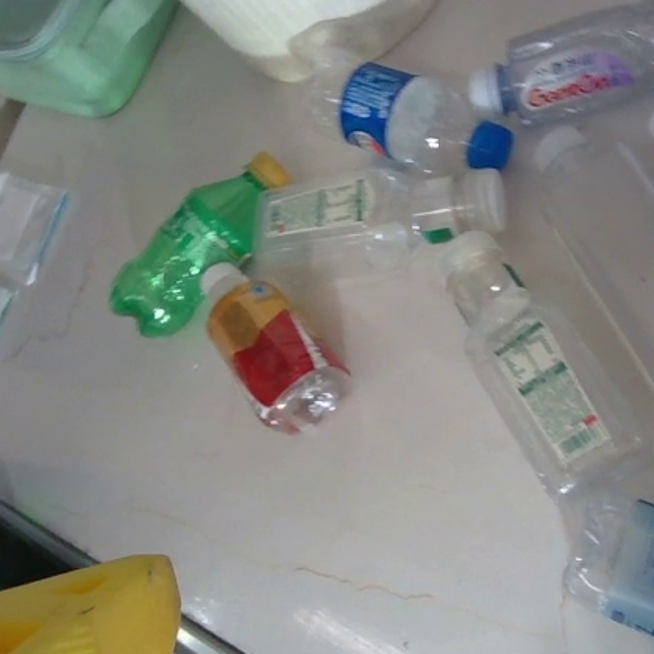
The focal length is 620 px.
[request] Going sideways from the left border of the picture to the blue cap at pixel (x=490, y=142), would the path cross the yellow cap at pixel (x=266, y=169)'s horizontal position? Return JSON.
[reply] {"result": "yes"}
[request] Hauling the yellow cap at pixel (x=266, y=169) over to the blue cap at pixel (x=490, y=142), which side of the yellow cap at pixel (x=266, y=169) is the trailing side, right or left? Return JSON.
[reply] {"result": "left"}
